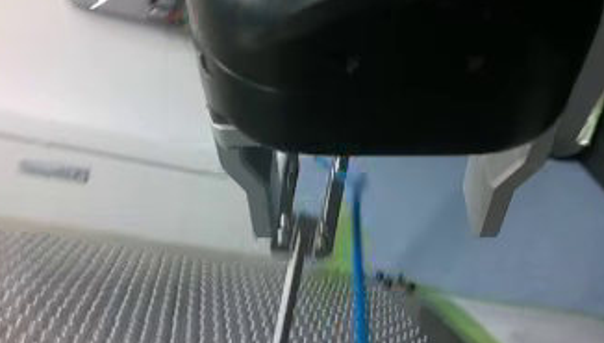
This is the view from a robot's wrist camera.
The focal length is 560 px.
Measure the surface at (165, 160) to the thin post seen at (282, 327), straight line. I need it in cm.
86.1 cm

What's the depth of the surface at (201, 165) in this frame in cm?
109.8 cm

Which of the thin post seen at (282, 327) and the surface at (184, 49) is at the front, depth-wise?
The thin post seen at (282, 327)

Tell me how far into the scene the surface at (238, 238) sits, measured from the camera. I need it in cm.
107.8 cm

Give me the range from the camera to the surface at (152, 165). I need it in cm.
106.7 cm

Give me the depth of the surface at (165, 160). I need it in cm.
109.1 cm

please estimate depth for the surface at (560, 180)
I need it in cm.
110.1 cm

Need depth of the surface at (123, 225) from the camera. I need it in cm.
105.9 cm

